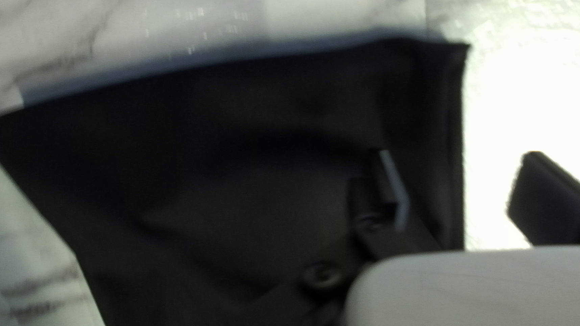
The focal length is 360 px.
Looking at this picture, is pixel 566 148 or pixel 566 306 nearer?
pixel 566 306

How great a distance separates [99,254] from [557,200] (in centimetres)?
24.0

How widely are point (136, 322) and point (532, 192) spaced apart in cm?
24.8

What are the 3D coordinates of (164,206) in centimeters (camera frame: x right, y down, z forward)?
(-7.3, 2.6, 21.5)

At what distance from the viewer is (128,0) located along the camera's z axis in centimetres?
18.4

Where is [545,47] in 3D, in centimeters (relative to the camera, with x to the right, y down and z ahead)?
(12.0, -5.4, 17.0)

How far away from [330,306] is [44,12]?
201 mm

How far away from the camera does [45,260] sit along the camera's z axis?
25.2 centimetres

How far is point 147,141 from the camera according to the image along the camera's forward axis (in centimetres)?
20.5

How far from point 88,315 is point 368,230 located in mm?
252

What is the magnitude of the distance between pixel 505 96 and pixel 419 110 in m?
0.042

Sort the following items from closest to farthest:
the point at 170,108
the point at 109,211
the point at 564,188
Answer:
the point at 564,188, the point at 170,108, the point at 109,211

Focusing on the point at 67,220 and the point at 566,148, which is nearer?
the point at 566,148

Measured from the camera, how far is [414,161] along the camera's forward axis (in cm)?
19.3

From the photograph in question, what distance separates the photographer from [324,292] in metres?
0.093

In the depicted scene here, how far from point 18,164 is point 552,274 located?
0.257 metres

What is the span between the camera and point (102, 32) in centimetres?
19.1

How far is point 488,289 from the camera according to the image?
67 mm

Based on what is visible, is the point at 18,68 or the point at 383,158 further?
the point at 18,68

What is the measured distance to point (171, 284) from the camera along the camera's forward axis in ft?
0.771

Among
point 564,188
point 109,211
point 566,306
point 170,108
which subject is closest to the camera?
point 566,306

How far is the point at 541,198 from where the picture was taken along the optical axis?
5.09 inches

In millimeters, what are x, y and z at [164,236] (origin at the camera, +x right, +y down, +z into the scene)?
(-76, 45, 221)
